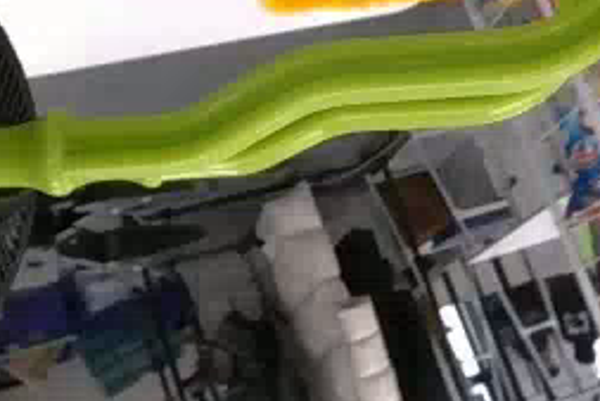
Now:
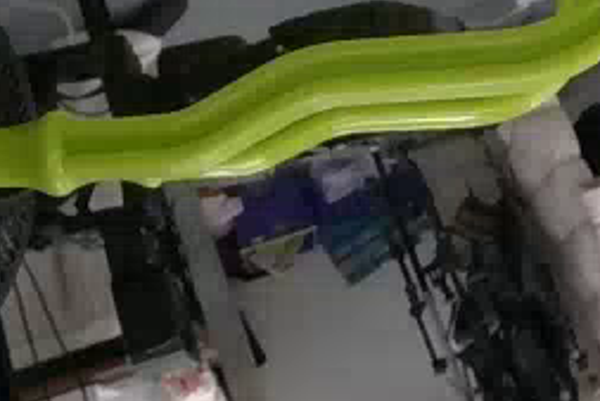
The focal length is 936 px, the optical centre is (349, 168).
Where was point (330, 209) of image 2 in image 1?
[92, 319]
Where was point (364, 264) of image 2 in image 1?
[123, 376]
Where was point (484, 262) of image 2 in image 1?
[244, 376]
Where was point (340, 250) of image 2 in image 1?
[99, 361]
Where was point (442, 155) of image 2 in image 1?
[210, 268]
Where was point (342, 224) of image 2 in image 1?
[103, 335]
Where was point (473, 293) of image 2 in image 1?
out of view
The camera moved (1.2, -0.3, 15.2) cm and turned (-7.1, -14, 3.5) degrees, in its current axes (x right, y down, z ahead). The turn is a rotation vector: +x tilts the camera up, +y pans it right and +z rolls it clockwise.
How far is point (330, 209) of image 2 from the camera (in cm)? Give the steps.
Match in image 1: (92, 319)
Lens distortion: small
With the camera's turn undone = (92, 319) rotated by (7.1, 14, -3.5) degrees = (334, 206)
Shift in x = 334 − 330 = 4 px, too small to triangulate
Estimated depth ≈ 432.5 cm
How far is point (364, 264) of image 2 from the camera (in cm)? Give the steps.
Match in image 1: (123, 376)
Lens distortion: small
With the camera's turn undone = (123, 376) rotated by (7.1, 14, -3.5) degrees = (367, 259)
Shift in y = 259 − 264 = -5 px, too small to triangulate
Estimated depth ≈ 446.1 cm
